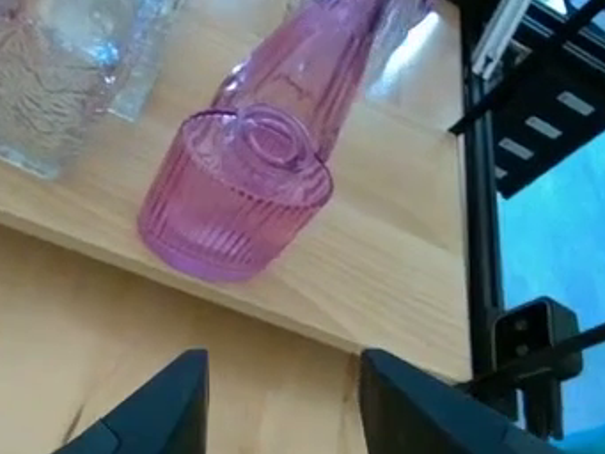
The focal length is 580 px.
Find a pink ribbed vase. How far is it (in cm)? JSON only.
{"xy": [242, 188], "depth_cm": 22.2}
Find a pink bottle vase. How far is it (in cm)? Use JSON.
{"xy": [300, 71], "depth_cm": 25.9}
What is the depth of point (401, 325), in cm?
31.3
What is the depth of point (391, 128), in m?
0.389
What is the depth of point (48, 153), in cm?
24.2
